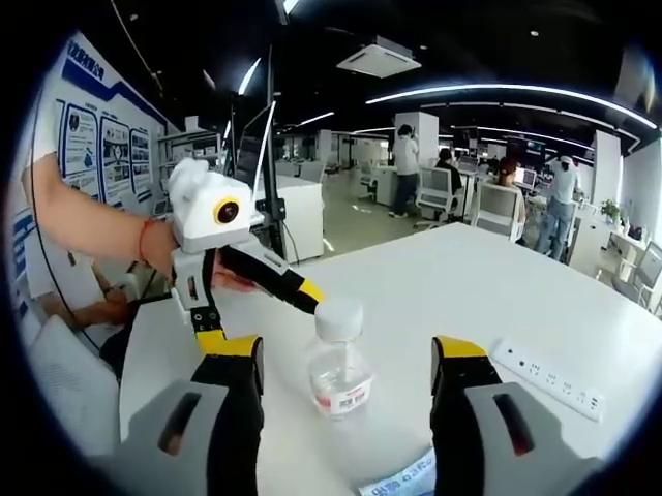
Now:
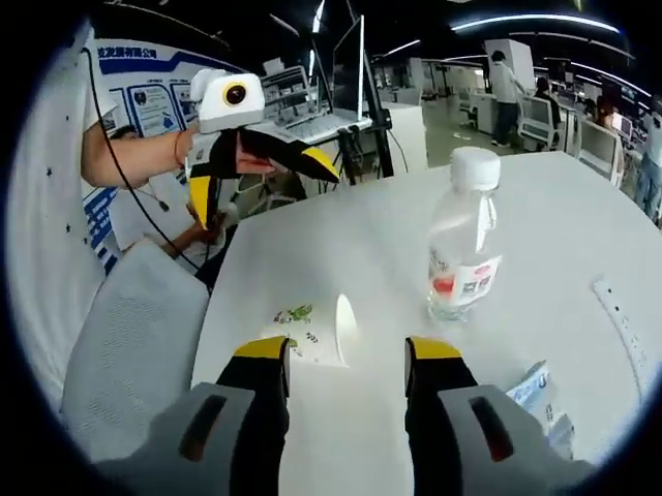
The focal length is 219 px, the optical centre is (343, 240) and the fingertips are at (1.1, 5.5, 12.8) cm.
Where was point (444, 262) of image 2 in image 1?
[319, 389]
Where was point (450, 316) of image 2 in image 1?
[335, 419]
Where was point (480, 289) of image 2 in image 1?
[357, 400]
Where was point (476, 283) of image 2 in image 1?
[351, 399]
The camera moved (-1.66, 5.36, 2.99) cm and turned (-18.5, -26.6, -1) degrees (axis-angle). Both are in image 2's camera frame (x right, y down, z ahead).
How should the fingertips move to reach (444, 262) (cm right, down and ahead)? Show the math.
Match in image 1: (319, 389)
Lens distortion: too large to triangulate
Estimated depth ≈ 14.5 cm
Right of the camera ≈ 7.3 cm
Down from the camera ≈ 1.6 cm
Offset = (right, down, depth) − fingertips = (7.3, 1.6, 14.5) − (1.1, 5.5, 12.8) = (6.2, -3.9, 1.7) cm
If I closed now, would that point be between the fingertips? no
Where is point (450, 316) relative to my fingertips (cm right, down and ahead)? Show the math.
Match in image 1: (335, 419)
Lens distortion: too large to triangulate
Estimated depth ≈ 18.1 cm
Right of the camera ≈ 10.2 cm
Down from the camera ≈ 7.3 cm
Offset = (right, down, depth) − fingertips = (10.2, 7.3, 18.1) − (1.1, 5.5, 12.8) = (9.1, 1.8, 5.3) cm
If I closed now, would that point be between the fingertips? no
